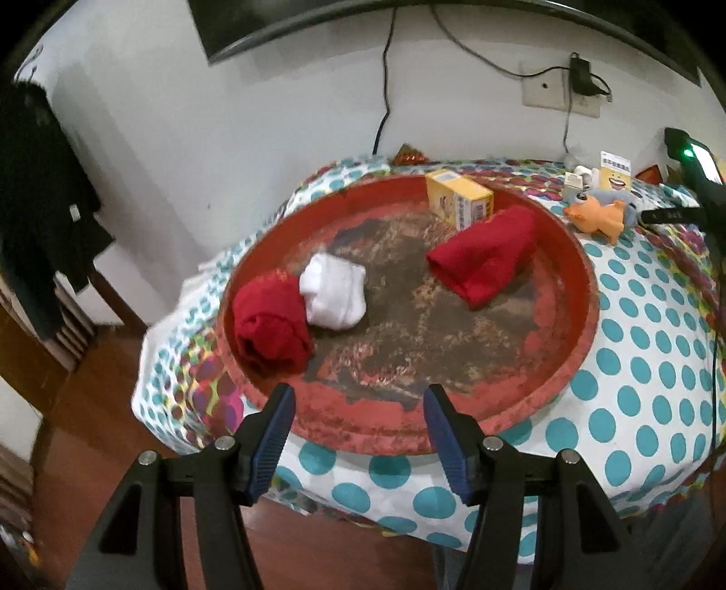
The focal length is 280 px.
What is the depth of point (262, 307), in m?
0.181
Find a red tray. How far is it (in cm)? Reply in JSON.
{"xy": [586, 318], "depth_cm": 13.3}
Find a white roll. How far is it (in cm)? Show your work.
Position in the image: (335, 297)
Edge pixels: (332, 255), (332, 329)
Size in pixels = 329 - 255 = 74 px
Physical size ≈ 5.7 cm
Distance = focal length · physical size / size in pixels = 280 · 5.7 / 74 = 21.6 cm
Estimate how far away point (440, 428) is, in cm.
9.2
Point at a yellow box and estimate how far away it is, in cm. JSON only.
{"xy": [458, 200], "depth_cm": 24.7}
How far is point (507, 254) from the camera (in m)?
0.185
